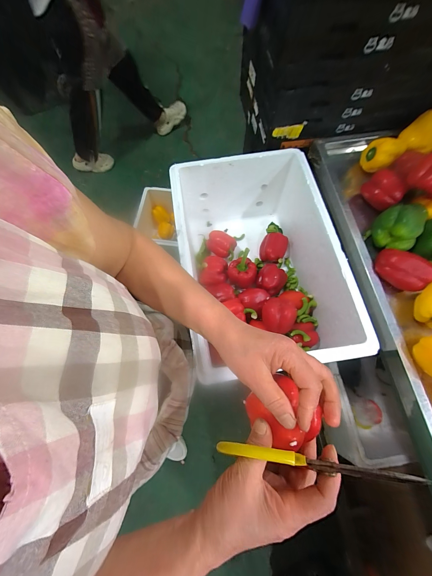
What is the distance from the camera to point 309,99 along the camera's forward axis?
1.746 ft

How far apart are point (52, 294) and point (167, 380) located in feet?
0.766

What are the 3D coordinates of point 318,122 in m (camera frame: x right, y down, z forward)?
(0.265, -0.425, 0.590)

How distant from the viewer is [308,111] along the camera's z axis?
0.559 m

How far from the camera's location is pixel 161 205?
1.327 m

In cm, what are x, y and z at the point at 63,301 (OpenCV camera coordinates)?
(-10.7, 1.0, 16.1)

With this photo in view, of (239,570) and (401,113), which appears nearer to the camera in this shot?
(401,113)

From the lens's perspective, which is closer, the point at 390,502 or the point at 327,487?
the point at 327,487

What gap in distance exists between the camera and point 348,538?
798 millimetres

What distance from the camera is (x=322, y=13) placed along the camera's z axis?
0.427 m

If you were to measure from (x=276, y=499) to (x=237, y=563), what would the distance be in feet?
3.947

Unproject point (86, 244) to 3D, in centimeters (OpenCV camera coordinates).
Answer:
(-10.7, -3.6, 18.9)

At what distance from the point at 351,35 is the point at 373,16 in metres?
0.038

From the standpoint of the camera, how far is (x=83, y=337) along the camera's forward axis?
0.158m

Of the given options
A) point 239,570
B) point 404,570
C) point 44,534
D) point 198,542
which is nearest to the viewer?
point 44,534

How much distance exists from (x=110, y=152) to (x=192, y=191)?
4.729ft

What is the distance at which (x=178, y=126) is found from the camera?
1.715 metres

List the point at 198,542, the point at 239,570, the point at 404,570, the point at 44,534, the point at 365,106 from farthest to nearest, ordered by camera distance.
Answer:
the point at 239,570 > the point at 404,570 > the point at 365,106 > the point at 198,542 > the point at 44,534

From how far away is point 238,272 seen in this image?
634 millimetres

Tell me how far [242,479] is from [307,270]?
1.726ft

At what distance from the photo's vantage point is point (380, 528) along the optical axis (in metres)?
0.775

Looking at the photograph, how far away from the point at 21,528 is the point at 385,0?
766mm
